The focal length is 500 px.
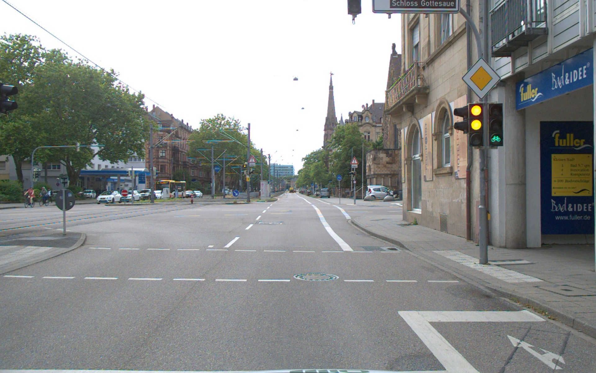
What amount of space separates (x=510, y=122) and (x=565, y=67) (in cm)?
230

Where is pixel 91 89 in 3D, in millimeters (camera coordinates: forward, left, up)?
(66769, 28234, 11990)

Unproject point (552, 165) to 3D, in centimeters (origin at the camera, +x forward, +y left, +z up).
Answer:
(1234, -613, 41)

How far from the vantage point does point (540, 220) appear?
12259mm

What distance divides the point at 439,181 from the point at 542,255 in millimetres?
6034

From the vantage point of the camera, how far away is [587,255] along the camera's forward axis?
10585 mm

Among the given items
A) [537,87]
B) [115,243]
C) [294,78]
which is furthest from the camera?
[294,78]

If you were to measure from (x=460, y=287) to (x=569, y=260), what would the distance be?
12.8ft

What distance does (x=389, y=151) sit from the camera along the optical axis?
72318 millimetres

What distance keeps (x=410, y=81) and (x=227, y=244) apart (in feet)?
30.7

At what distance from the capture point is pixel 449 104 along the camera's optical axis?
50.7ft

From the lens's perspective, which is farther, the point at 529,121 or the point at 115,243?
the point at 115,243

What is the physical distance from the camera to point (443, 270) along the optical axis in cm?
925

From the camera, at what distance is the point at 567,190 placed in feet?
40.6

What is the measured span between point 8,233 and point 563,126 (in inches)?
642

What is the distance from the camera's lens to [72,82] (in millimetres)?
64899

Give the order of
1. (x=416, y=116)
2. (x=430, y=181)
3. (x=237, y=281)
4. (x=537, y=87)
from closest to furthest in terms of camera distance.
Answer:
(x=237, y=281)
(x=537, y=87)
(x=430, y=181)
(x=416, y=116)

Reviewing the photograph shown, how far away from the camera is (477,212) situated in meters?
13.2

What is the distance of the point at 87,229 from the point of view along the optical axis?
17.6m

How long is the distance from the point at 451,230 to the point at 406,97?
5831mm

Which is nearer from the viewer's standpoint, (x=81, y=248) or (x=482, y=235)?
(x=81, y=248)

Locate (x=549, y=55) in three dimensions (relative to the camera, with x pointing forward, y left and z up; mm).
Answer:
(10072, -4965, 2452)
